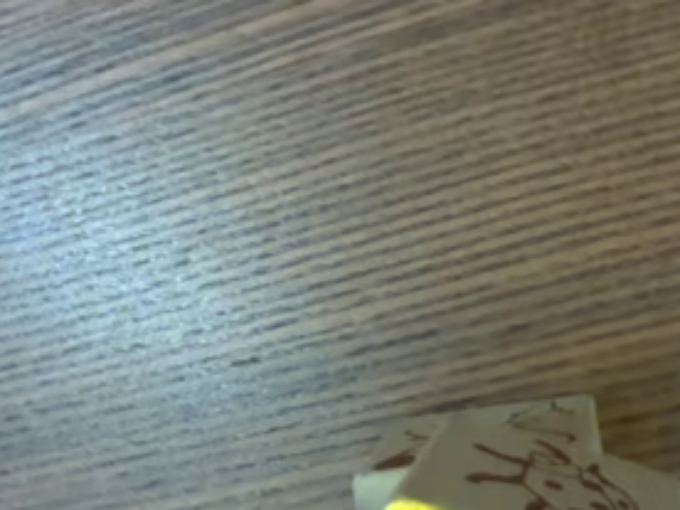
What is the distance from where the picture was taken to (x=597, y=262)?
0.117 m

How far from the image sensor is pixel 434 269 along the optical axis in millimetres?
125

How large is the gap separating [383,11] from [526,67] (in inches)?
0.95

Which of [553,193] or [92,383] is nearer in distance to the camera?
[553,193]

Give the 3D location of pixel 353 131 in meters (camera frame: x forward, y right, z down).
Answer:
(0.129, 0.003, -0.019)

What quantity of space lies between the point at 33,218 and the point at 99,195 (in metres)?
0.013

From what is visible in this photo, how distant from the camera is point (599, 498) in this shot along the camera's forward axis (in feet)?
0.272

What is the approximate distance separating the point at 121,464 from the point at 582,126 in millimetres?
94

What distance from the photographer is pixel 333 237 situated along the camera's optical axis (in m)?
0.130

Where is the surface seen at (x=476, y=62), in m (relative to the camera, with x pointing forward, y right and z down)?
(0.122, 0.021, -0.030)

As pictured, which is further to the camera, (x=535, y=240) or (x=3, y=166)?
(x=3, y=166)

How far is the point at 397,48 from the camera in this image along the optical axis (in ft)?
0.414

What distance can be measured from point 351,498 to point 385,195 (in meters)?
0.049

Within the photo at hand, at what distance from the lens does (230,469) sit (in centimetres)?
13.7

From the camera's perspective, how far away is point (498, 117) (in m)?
0.121

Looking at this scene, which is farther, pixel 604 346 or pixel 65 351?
pixel 65 351

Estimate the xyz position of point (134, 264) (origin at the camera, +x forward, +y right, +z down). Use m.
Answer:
(0.140, -0.033, 0.002)

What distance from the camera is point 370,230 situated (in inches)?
5.05

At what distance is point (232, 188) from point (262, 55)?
0.022m

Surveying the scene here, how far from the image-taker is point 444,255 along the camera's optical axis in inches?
4.91

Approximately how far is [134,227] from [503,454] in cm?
7.7
